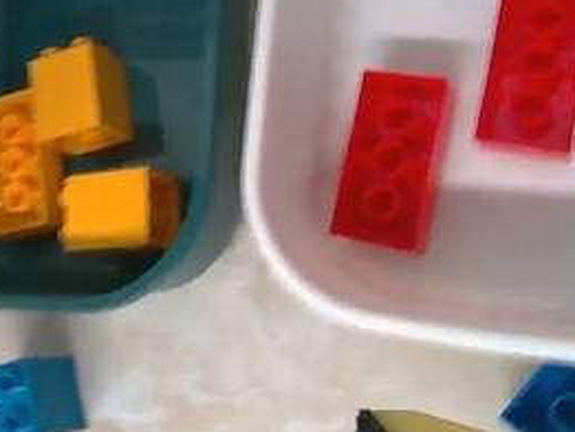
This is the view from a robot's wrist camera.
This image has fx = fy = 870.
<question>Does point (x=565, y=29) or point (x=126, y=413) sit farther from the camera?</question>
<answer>point (x=126, y=413)</answer>
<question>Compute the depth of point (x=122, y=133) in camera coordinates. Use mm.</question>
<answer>373 millimeters</answer>
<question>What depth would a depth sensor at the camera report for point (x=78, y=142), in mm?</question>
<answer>372 millimeters</answer>
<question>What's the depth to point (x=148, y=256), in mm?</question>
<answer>371 millimeters</answer>
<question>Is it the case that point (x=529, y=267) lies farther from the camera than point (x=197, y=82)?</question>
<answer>nope</answer>
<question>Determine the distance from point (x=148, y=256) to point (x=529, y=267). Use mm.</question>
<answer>150 millimeters</answer>
